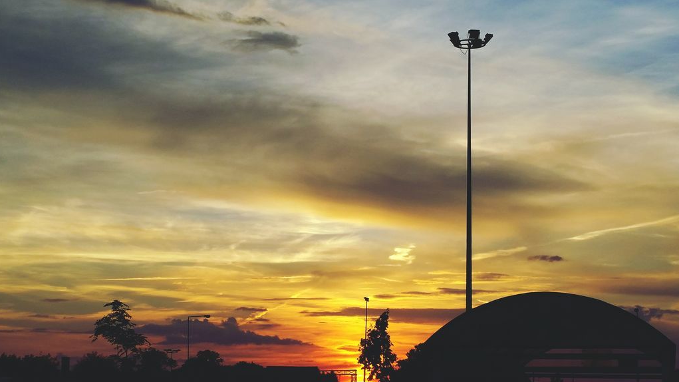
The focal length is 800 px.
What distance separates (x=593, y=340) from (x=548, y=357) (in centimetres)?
172

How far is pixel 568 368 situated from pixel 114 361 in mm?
59016

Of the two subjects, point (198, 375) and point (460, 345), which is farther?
point (198, 375)

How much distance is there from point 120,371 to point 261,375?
15865 mm

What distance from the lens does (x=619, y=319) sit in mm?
17173

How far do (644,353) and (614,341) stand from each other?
5.02ft

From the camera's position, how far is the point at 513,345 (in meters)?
17.9

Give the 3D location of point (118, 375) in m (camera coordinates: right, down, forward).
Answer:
(-19.52, 16.29, 71.40)

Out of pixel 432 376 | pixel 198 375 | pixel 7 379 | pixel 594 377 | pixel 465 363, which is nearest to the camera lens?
pixel 432 376

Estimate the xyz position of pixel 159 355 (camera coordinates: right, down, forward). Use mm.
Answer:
(-16394, 14991, 73873)

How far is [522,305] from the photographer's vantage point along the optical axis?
1831 centimetres

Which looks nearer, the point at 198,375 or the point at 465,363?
the point at 465,363

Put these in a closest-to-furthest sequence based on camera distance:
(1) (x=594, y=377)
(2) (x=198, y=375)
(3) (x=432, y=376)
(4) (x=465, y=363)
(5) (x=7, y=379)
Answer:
1. (3) (x=432, y=376)
2. (1) (x=594, y=377)
3. (4) (x=465, y=363)
4. (5) (x=7, y=379)
5. (2) (x=198, y=375)

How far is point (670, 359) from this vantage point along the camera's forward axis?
16.9m

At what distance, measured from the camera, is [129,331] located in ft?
228

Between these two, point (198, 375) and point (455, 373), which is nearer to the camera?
point (455, 373)

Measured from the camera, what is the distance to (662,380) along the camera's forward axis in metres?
17.3

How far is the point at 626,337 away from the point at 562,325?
54.8 inches

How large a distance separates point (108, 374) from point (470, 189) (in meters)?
53.3

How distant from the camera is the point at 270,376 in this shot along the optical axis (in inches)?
2456

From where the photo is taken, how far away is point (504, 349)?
65.9 feet

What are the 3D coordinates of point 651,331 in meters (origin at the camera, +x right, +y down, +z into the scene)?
(6.63, 2.99, 16.82)

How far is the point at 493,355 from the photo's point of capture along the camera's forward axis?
21.4m
